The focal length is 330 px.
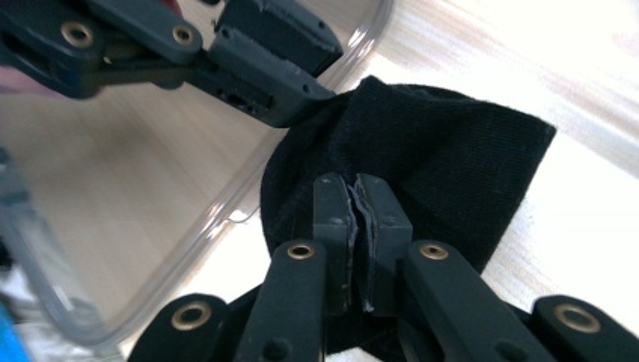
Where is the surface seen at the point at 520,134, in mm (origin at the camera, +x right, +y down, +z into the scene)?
(56, -12, 90)

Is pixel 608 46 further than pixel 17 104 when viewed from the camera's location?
No

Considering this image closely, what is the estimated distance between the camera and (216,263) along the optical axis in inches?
5.90

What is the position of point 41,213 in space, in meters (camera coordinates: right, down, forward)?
(-0.160, 0.019, 0.187)

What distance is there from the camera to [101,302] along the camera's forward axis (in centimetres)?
16.2

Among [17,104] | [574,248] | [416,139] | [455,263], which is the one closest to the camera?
[455,263]

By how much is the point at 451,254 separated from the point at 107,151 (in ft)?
0.63

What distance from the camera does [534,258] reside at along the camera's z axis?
0.12 metres

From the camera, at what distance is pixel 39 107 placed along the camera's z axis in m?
0.21

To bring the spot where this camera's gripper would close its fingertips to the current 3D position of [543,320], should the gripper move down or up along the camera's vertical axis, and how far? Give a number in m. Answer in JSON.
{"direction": "down", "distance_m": 0.016}

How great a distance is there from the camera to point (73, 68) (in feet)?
0.25

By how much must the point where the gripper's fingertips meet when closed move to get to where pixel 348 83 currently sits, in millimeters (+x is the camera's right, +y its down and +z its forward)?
(5, -52, 41)

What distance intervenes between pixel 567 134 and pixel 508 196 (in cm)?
5.1

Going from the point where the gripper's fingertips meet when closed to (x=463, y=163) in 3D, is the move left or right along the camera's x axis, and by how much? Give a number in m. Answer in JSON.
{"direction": "right", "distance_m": 0.034}

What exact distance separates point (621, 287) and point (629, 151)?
4.8 cm

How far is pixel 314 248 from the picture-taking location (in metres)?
0.07

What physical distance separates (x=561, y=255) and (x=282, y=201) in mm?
100

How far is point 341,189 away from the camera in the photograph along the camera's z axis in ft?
0.29

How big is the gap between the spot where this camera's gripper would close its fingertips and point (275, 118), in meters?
0.04

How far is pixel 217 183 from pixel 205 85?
0.227 feet

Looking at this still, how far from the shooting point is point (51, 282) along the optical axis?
172 mm

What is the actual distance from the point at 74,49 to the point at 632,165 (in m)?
0.17

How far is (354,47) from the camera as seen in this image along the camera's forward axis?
15.7cm

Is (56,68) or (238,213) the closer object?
(56,68)

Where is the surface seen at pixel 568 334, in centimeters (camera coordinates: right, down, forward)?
(3.8, 2.3, 4.9)

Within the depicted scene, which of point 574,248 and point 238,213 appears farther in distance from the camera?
point 238,213

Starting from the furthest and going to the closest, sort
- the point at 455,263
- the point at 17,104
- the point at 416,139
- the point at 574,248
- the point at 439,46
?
1. the point at 17,104
2. the point at 439,46
3. the point at 574,248
4. the point at 416,139
5. the point at 455,263
